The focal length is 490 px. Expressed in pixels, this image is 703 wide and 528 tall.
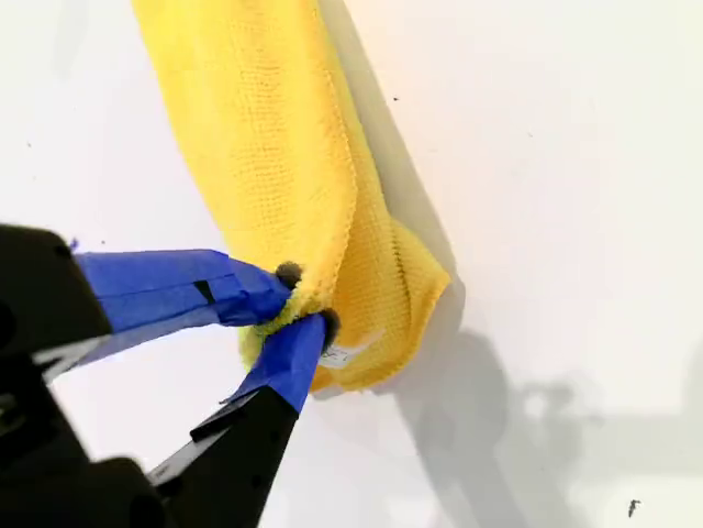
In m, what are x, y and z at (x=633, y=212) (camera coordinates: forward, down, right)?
(0.143, -0.014, 0.079)

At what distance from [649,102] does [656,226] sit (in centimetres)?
3.4

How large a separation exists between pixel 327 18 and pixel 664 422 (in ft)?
0.628

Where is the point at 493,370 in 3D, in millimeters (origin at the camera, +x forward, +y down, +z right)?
(174, 37, 48)

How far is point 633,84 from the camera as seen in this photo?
0.459 feet

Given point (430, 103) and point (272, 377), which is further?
point (430, 103)

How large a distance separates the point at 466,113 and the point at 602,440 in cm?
11.5

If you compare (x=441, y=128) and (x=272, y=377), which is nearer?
(x=272, y=377)

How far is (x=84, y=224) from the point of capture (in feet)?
1.294

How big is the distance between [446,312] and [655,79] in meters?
0.096

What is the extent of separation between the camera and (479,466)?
18.2cm

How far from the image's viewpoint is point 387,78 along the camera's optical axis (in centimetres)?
19.4

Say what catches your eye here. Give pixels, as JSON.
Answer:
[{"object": "small white tag", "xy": [343, 353]}, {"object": "towel", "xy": [274, 132]}]

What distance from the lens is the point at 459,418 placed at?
18.4 cm

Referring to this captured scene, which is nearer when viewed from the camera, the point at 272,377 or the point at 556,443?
the point at 272,377

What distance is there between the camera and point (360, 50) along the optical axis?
200mm

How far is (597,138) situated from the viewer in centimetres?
14.7

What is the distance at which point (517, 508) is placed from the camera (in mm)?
174
